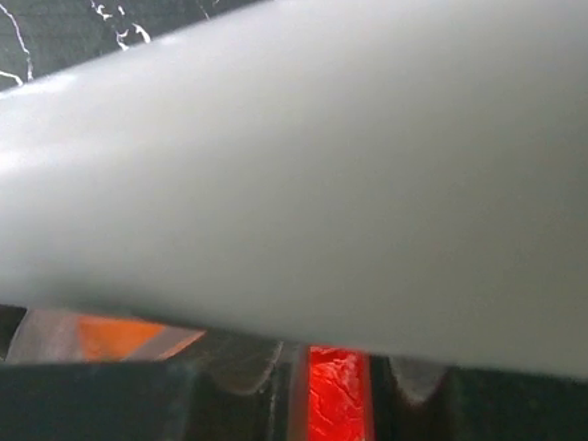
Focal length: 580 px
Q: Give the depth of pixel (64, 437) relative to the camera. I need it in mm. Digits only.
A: 33
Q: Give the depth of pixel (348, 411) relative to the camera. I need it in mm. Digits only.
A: 228
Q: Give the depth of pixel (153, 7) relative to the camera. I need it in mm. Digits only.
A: 219
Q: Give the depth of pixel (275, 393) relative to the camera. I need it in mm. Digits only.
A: 65
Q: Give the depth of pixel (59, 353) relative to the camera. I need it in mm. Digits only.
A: 185
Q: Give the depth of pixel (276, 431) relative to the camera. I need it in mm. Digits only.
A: 68
